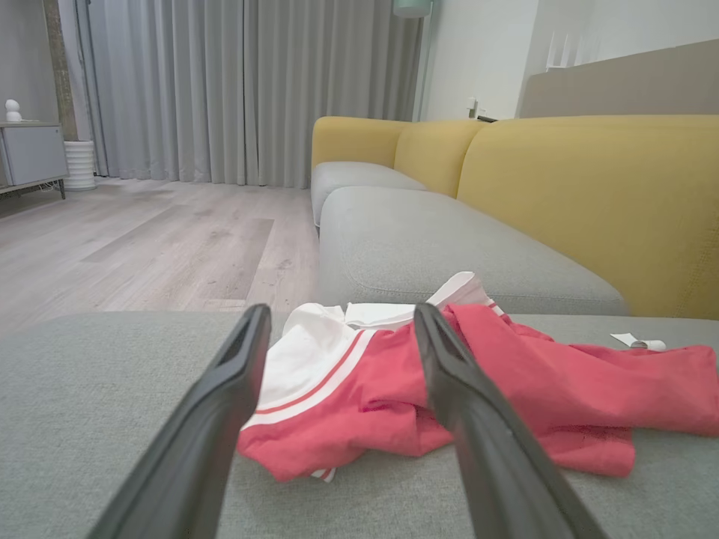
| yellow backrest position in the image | (646,203) |
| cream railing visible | Nope |
